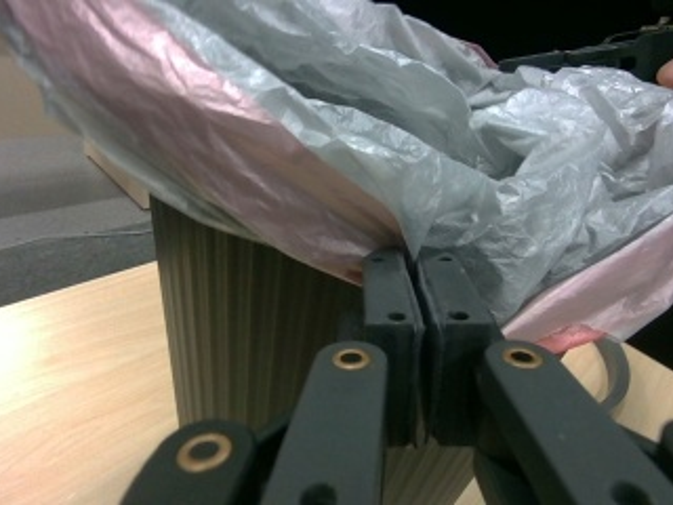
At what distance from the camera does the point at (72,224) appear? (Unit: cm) Somewhere near 164.1 centimeters.
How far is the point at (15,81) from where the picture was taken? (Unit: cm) Estimated at 132.9 centimeters.
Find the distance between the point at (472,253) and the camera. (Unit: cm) It's about 12.2 centimeters away.
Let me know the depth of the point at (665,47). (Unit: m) Maybe 0.253 meters.
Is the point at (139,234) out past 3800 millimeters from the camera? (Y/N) N
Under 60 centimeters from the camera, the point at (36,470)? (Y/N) Y
